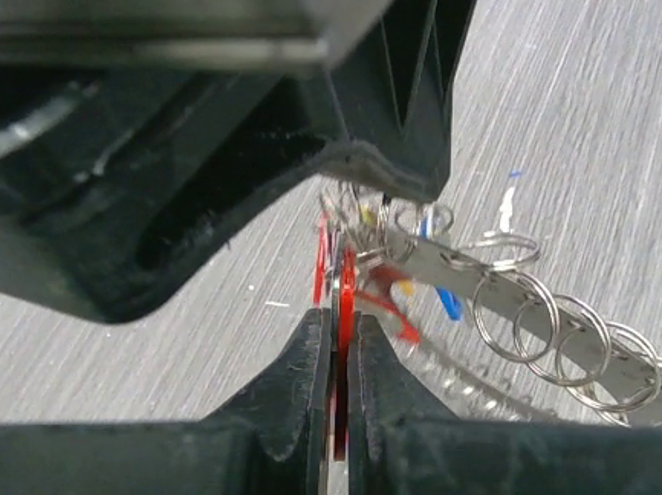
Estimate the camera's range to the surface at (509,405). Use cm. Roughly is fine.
From where the picture was taken, the surface at (509,405) is about 29 cm away.
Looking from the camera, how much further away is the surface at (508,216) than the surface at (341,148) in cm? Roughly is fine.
How much farther the surface at (508,216) is than the surface at (341,148) from the camera: 27 cm.
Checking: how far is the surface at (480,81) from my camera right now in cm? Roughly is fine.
The picture puts the surface at (480,81) at a depth of 42 cm.
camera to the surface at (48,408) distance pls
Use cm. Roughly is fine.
The scene depth at the surface at (48,408) is 39 cm.
